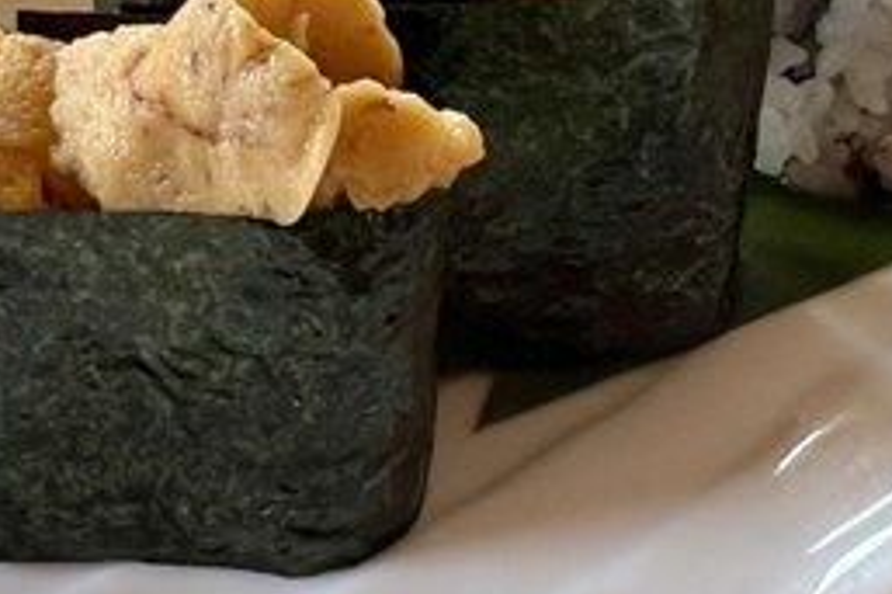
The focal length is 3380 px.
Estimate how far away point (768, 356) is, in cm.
28.5
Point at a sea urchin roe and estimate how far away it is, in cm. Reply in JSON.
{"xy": [255, 105], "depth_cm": 24.3}
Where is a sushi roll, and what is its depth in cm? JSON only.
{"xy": [64, 279], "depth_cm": 25.3}
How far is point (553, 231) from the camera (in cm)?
28.2
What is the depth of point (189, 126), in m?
0.247
